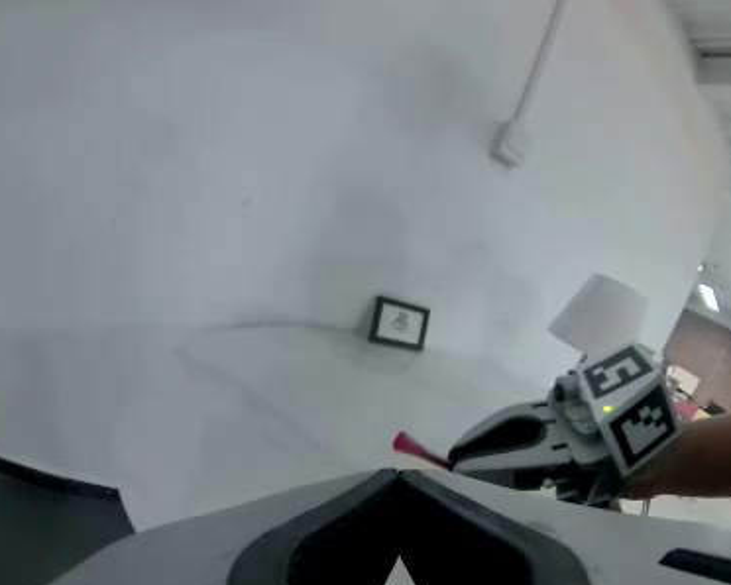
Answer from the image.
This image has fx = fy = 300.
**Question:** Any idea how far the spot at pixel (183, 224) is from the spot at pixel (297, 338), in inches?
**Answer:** 13 in

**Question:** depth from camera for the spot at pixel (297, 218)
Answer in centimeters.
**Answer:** 61 cm

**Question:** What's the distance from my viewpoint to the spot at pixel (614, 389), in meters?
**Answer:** 0.18 m

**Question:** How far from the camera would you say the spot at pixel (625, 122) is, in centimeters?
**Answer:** 76 cm

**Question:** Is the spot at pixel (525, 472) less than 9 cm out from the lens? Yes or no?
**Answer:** No

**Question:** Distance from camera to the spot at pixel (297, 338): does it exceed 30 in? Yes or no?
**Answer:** No

